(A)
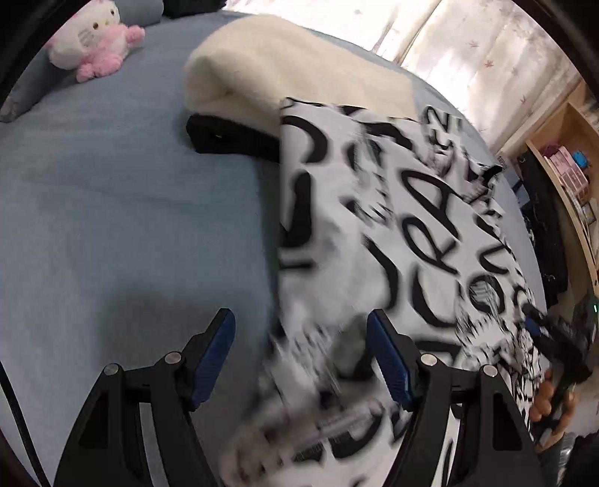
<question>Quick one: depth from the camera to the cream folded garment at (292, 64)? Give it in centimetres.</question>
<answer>15.3</answer>
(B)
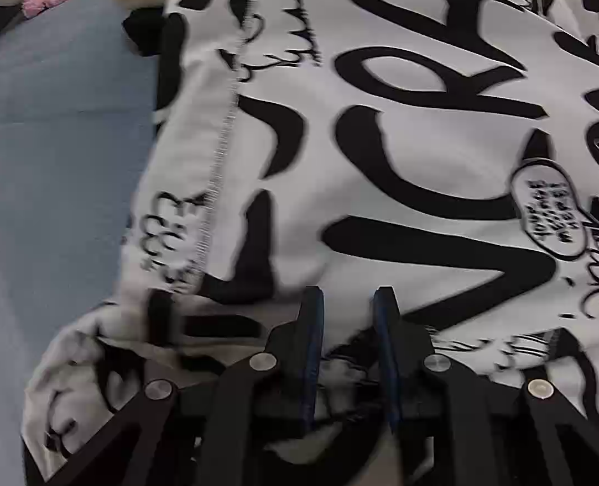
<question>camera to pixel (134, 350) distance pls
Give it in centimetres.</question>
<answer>10.8</answer>
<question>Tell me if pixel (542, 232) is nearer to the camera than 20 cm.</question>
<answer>Yep.</answer>
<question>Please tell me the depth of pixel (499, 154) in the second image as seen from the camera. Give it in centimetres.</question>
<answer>11.6</answer>
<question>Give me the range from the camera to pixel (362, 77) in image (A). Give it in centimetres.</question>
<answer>20.1</answer>
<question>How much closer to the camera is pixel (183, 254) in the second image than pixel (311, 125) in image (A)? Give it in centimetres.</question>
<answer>3.1</answer>
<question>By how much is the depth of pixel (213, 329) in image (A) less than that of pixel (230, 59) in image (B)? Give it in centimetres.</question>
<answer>4.2</answer>
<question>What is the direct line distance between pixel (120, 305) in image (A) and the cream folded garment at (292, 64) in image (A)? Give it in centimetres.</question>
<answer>23.1</answer>
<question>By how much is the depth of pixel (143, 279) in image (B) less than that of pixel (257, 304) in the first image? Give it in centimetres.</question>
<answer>3.9</answer>
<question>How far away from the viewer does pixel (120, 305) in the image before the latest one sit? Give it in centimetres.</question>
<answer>11.2</answer>
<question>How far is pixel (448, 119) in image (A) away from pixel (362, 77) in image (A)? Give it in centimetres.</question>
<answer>28.8</answer>
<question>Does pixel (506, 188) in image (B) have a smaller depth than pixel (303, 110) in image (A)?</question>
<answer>Yep.</answer>
